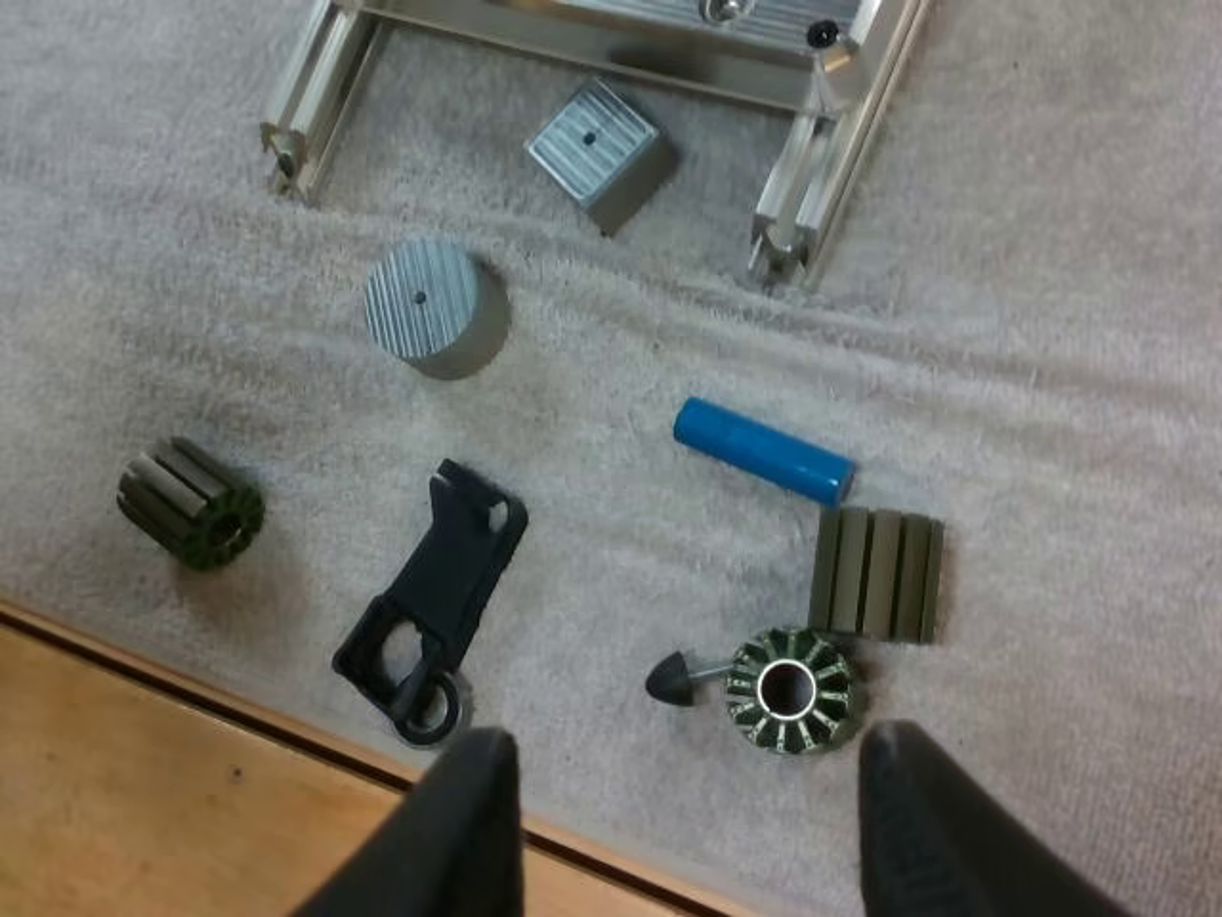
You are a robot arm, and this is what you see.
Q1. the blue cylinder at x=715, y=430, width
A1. Approximately 1.7 cm

